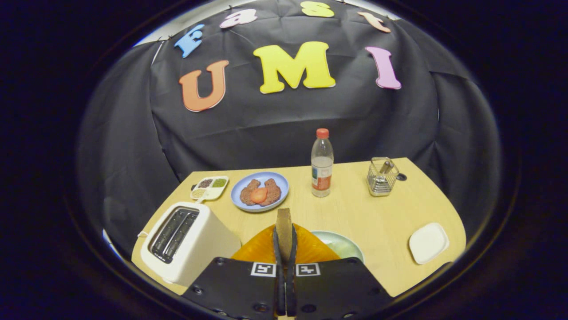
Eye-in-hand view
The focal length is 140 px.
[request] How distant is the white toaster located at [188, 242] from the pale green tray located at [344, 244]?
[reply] 30.2 centimetres
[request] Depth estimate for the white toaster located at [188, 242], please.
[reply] 13.6 centimetres
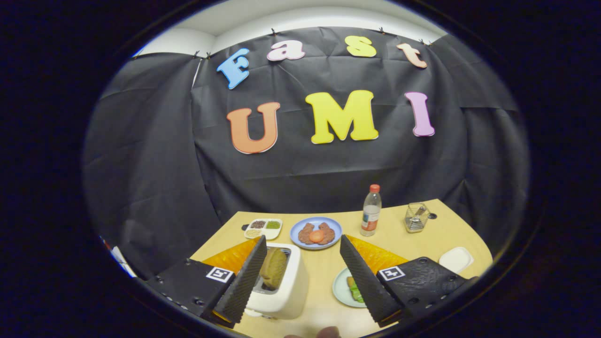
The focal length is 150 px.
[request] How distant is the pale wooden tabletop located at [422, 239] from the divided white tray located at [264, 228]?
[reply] 67.4 centimetres
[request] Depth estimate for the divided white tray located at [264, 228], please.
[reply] 61.6 centimetres
